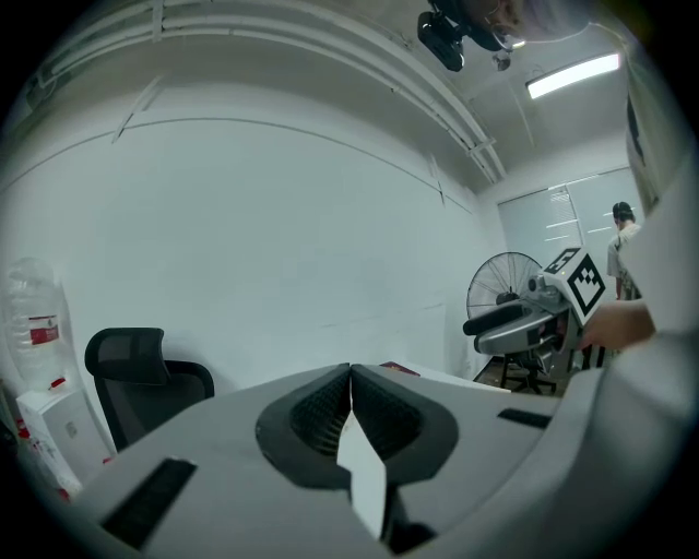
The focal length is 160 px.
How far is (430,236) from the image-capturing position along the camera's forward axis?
120.0 cm

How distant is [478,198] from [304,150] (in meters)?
2.642

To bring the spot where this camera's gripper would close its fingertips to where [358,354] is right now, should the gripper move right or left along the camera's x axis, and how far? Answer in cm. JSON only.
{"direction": "right", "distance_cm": 3.9}

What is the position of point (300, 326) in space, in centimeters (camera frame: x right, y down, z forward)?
(-20.5, 19.9, 66.9)

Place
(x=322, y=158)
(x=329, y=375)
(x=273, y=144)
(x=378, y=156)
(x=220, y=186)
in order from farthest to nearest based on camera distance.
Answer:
(x=378, y=156) > (x=322, y=158) > (x=273, y=144) > (x=220, y=186) > (x=329, y=375)

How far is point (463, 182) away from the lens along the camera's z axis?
1873 millimetres

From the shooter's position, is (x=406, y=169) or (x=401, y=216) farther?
(x=406, y=169)

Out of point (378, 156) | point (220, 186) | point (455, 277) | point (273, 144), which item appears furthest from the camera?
point (455, 277)

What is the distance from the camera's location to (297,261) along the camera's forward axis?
696 millimetres

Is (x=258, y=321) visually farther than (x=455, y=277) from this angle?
No

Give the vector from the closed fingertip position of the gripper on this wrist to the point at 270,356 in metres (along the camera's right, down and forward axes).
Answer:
(-0.326, 0.255, 0.483)

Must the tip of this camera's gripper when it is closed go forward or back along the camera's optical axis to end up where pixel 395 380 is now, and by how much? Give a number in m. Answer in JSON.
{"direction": "back", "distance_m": 0.029}

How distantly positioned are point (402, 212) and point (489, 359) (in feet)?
7.342

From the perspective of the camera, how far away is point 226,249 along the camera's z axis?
0.561 metres

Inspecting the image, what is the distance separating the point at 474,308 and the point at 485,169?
193.4cm

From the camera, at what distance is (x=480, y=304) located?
3.697 feet

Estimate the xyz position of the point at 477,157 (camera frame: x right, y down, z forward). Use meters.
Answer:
(1.557, -1.488, 1.418)

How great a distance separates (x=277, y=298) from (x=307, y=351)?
258mm

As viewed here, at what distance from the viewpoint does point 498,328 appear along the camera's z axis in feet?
0.500

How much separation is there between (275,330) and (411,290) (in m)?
0.805

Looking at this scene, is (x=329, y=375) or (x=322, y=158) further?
(x=322, y=158)

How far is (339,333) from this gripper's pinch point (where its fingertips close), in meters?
0.669

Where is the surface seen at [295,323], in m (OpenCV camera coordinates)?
(-0.226, 0.183, 0.660)

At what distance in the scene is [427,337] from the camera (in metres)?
1.048

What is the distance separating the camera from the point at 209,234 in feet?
1.736

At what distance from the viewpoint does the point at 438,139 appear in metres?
1.718

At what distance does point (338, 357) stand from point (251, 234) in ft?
2.187
